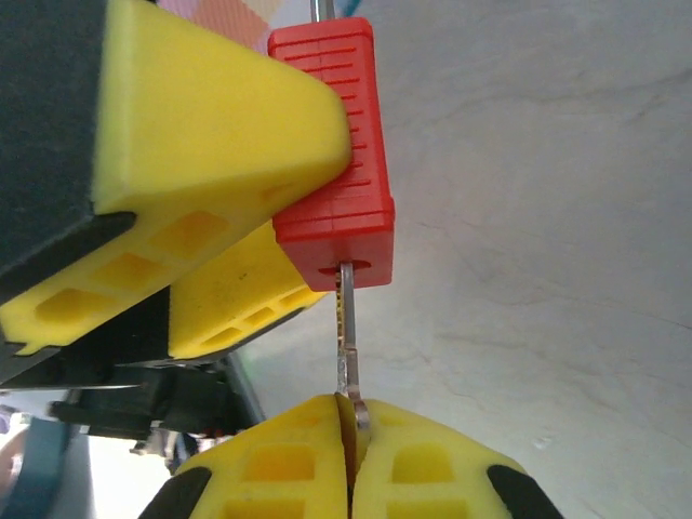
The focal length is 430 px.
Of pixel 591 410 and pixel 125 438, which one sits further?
pixel 125 438

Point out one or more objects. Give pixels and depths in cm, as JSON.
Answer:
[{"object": "key", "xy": [346, 335], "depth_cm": 8.0}, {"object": "red padlock", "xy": [370, 162], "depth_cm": 7.2}]

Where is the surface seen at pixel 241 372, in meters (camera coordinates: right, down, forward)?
(-0.105, 0.117, 0.447)

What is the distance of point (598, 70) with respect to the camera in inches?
11.28

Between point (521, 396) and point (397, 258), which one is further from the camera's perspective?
point (397, 258)

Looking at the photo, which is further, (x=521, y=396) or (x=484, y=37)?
(x=484, y=37)

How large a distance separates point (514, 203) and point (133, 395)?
1.110 ft

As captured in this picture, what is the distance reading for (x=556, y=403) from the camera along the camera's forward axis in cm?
23.0

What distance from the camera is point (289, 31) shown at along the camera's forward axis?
0.080 meters

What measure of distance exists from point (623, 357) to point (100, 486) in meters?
0.670

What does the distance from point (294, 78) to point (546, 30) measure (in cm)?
34.8

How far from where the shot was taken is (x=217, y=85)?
0.202 ft

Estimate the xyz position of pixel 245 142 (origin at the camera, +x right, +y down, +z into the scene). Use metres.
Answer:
(-0.014, -0.017, 0.061)

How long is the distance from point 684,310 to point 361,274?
0.200 m

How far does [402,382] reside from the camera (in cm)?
30.5

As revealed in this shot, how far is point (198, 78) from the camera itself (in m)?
0.061

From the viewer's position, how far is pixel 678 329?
204 millimetres

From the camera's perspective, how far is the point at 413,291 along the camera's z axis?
0.328 m
